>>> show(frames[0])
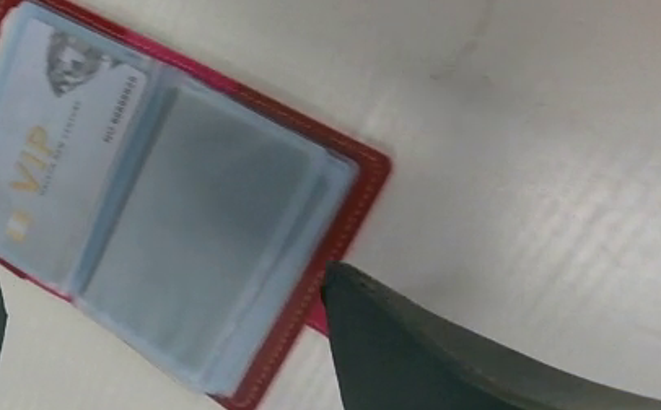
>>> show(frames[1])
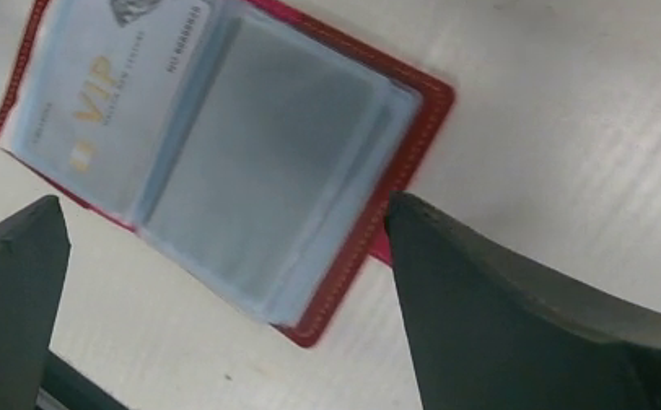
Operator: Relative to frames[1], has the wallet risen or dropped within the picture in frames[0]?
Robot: dropped
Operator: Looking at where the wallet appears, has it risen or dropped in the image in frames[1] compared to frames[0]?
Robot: risen
